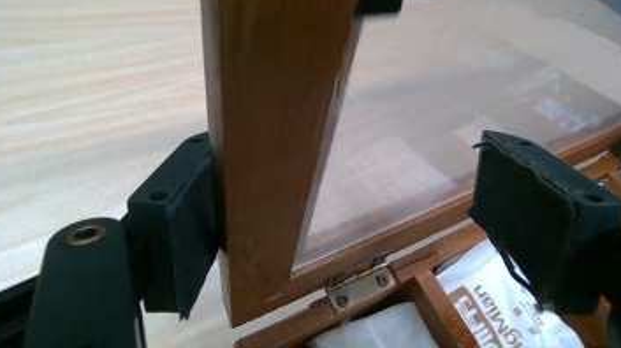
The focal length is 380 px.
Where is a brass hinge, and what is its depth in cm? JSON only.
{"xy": [366, 280], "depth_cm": 12.8}
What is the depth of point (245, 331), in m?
0.153
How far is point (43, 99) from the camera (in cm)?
20.3
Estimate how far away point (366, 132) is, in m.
0.076
